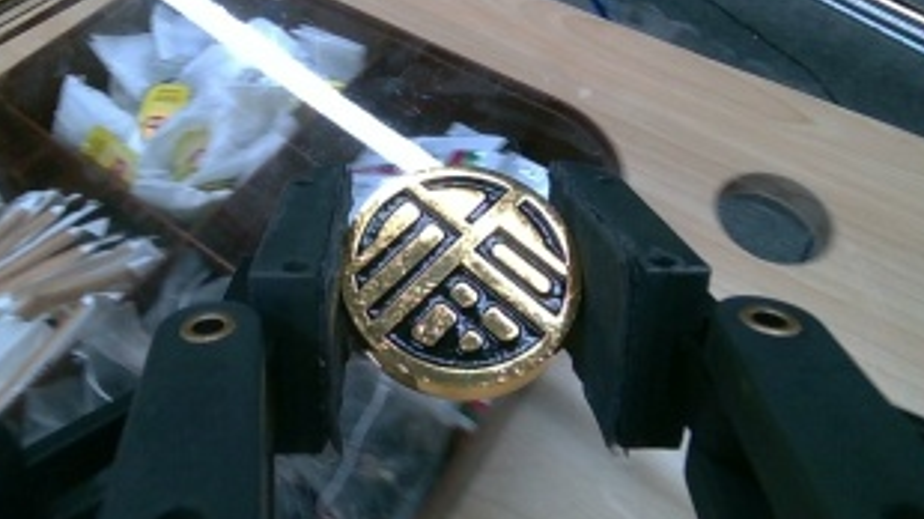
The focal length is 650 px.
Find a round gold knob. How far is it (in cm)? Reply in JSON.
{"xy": [460, 290], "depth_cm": 8.6}
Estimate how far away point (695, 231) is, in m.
0.290
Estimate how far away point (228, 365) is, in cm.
6.2
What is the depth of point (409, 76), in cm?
29.5
